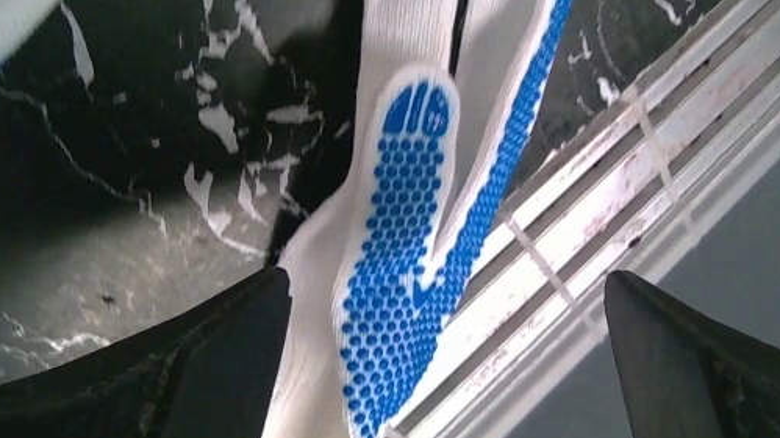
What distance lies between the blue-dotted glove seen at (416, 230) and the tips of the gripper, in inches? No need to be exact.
1
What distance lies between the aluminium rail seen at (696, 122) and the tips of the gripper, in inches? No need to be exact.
7
